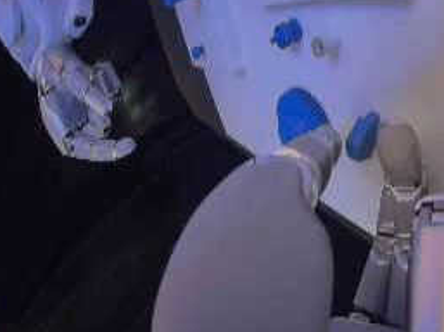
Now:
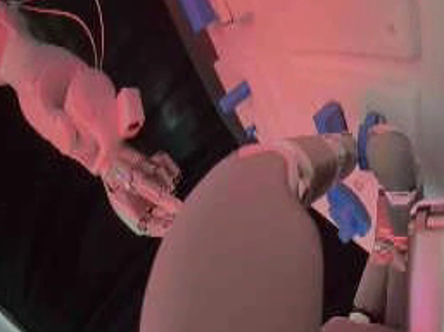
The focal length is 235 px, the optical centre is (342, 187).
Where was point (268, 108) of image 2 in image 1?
[218, 6]
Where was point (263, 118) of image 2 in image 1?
[211, 28]
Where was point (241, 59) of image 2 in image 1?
out of view
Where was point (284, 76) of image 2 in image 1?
out of view
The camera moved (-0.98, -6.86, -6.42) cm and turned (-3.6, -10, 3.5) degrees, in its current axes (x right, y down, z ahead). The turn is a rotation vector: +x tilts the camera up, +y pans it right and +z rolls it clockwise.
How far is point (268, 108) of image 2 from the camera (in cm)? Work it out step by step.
In image 1: (218, 6)
Lens distortion: too large to triangulate
Depth by eye ≈ 25.1 cm
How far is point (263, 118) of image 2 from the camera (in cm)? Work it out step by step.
In image 1: (211, 28)
Lens distortion: too large to triangulate
Depth by eye ≈ 27.7 cm
